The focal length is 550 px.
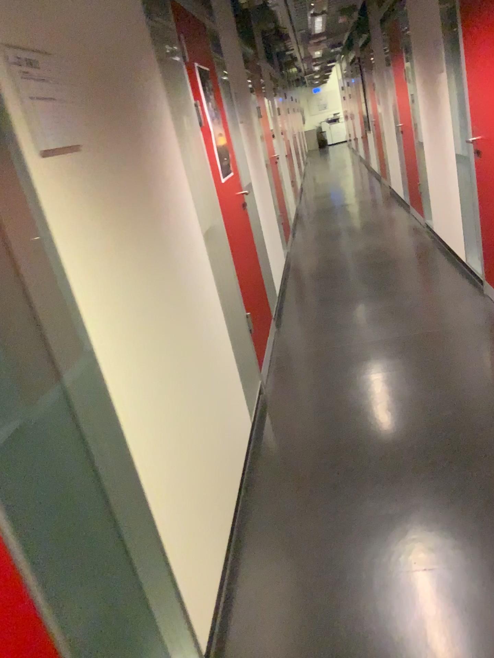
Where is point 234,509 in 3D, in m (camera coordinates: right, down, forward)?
(-0.05, 0.76, 2.23)

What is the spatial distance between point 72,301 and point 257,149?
3.87m

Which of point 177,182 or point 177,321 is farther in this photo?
point 177,182

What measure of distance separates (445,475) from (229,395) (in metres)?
0.94

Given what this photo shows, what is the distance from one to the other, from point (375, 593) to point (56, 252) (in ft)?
4.62

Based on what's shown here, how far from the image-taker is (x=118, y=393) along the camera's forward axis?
1.33m

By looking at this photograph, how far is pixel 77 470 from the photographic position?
48.6 inches

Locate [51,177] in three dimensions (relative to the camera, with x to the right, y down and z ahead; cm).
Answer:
(-42, -31, 117)

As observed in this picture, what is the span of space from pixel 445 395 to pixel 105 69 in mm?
2097

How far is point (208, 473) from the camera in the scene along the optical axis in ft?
6.25

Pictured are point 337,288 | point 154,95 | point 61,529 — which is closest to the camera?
point 61,529

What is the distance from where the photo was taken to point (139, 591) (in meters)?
1.48

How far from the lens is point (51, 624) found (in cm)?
91

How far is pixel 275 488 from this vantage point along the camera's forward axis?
2.33m

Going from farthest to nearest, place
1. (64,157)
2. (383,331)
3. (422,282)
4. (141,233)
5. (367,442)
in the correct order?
(422,282) > (383,331) > (367,442) > (141,233) > (64,157)

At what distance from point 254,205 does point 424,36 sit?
1977mm

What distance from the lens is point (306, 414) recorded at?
2.87m

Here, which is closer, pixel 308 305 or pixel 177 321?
pixel 177 321

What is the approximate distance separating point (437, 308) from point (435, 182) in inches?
58.0

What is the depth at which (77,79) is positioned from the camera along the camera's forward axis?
1379 millimetres

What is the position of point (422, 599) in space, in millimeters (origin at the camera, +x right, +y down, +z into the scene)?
(537, 845, 1666)

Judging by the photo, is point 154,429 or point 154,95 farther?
point 154,95

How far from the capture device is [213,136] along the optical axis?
309 centimetres
